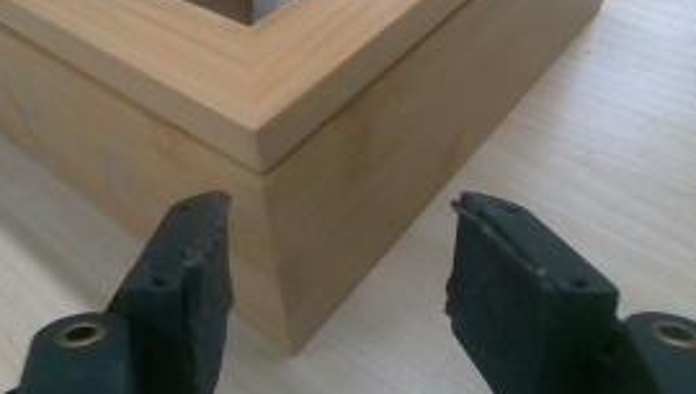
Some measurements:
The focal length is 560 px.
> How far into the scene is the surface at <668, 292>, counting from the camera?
179 mm
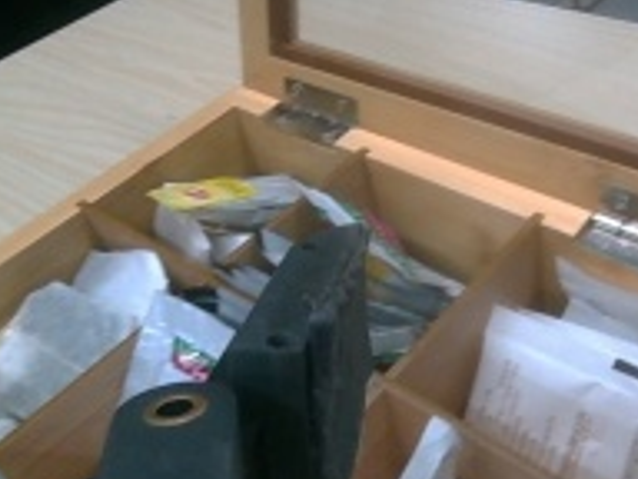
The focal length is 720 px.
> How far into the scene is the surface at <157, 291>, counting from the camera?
210 mm
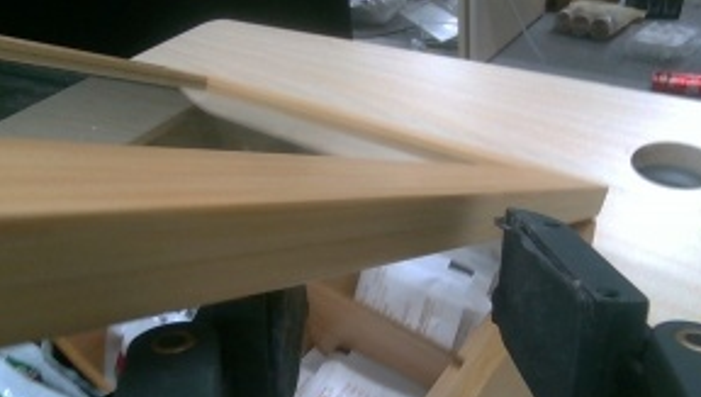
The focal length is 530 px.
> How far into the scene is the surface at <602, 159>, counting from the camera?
336 mm
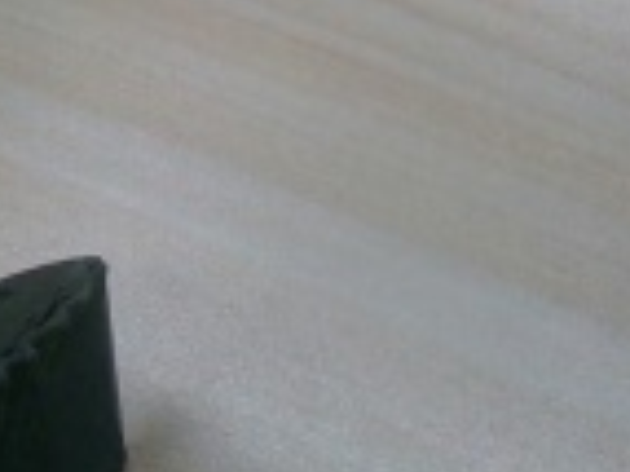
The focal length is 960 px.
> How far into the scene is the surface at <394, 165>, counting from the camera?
119 mm
